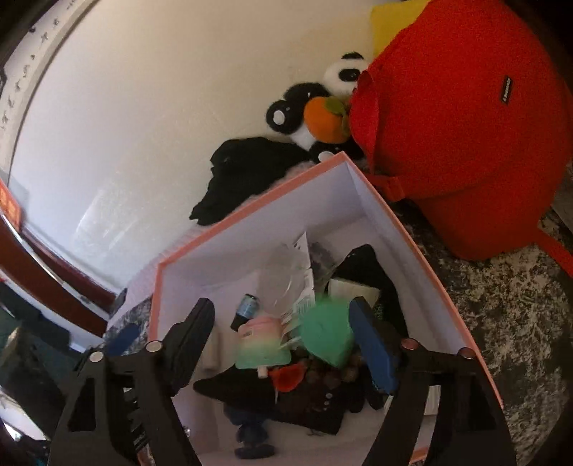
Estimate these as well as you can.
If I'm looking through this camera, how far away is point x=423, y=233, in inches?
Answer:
11.2 inches
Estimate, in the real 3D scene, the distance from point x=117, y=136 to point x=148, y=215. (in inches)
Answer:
12.2 inches
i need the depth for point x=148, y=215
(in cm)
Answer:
68.0 centimetres
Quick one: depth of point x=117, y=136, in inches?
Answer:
18.1 inches
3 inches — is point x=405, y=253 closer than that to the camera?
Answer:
no
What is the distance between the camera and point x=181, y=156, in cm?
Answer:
56.6 centimetres
